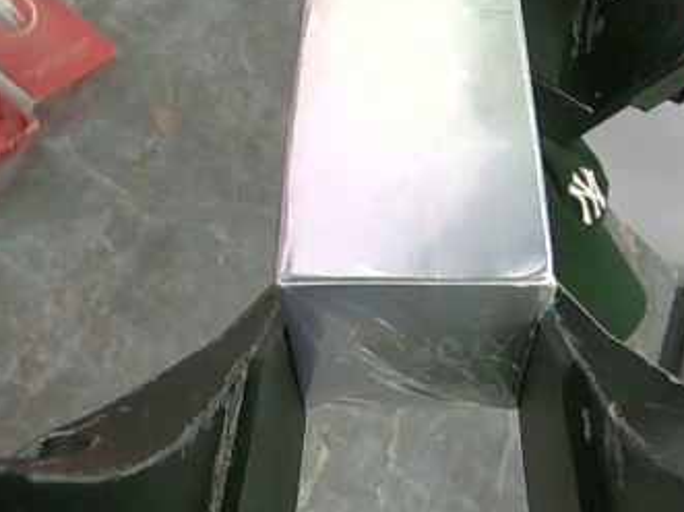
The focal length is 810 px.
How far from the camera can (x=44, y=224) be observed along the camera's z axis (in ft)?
1.33

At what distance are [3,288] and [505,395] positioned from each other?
33.6cm

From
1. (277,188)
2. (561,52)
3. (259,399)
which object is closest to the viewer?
(259,399)

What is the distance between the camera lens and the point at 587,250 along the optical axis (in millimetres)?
549

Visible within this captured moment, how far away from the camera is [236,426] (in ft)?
0.27

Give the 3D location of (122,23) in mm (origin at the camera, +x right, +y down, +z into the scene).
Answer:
(-132, -141, 494)

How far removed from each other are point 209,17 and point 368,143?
0.45m

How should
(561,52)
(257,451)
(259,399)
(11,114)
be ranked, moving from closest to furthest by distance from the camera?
(257,451)
(259,399)
(561,52)
(11,114)

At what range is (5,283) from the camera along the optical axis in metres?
0.38

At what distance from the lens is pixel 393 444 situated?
445mm

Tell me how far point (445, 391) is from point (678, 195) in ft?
2.04

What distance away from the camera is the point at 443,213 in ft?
0.37

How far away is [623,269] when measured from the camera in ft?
1.90

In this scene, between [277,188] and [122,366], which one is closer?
[122,366]

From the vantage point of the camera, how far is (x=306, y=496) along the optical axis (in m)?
0.04

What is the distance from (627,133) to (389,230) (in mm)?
613

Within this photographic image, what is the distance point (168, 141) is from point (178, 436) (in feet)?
1.35

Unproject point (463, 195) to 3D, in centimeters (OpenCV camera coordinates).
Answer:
(1.8, -0.9, 11.5)

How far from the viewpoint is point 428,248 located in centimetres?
11.1

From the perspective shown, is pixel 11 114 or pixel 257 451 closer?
pixel 257 451

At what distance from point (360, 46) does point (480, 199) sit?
35mm

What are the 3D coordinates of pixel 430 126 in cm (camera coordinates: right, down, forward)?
(1.4, -2.0, 12.2)

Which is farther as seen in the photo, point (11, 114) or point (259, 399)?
point (11, 114)
